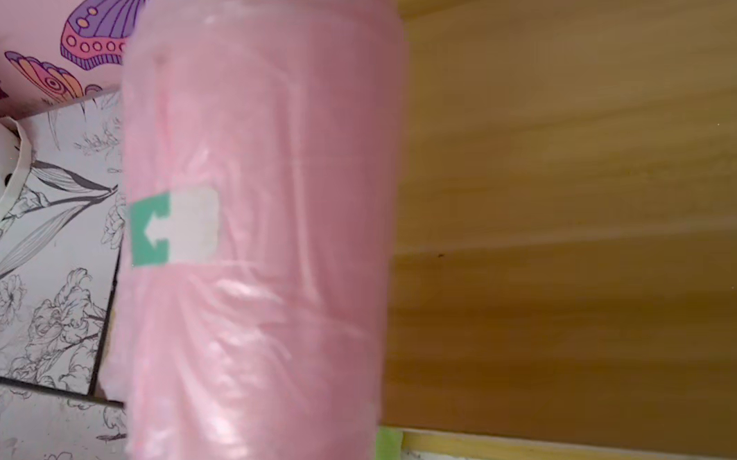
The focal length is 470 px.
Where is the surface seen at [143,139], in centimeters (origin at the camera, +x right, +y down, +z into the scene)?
(-3.4, -1.3, 6.8)

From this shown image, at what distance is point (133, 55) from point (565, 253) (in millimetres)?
122

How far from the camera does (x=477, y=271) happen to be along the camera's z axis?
15.1cm

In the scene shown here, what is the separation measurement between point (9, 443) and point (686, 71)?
1.767 feet

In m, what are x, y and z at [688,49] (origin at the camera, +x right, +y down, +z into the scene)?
(0.085, -0.045, 0.163)

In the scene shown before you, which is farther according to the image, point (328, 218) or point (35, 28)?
point (35, 28)

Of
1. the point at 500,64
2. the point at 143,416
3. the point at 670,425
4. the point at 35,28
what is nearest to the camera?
the point at 143,416

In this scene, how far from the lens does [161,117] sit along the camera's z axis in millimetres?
65

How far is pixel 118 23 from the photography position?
0.496 meters

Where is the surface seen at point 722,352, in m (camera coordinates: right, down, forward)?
(0.079, 0.028, 0.130)

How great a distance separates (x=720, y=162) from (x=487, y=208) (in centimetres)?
5.4

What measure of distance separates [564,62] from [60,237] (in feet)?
1.649

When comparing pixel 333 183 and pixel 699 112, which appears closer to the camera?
pixel 333 183

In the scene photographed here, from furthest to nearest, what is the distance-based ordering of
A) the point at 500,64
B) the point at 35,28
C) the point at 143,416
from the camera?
the point at 35,28 → the point at 500,64 → the point at 143,416

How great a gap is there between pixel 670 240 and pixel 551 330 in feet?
0.114

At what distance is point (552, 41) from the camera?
17.7cm

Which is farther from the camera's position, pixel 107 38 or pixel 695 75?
pixel 107 38

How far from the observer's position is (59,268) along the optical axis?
0.449 meters

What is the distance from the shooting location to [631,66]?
0.542 ft

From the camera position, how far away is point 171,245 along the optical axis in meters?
0.062

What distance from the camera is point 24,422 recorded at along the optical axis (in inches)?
14.95

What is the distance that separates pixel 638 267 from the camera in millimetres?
141
